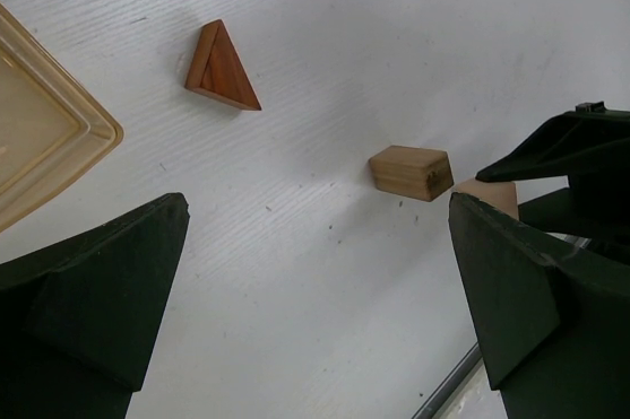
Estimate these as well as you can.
depth order the small tan cube seen at x=415, y=173 vs the tan container - farther: The small tan cube
the small tan cube seen at x=415, y=173 maximum length: 6.5cm
measured distance the tan container seen at x=39, y=130 to the small tan cube seen at x=415, y=173: 23.8cm
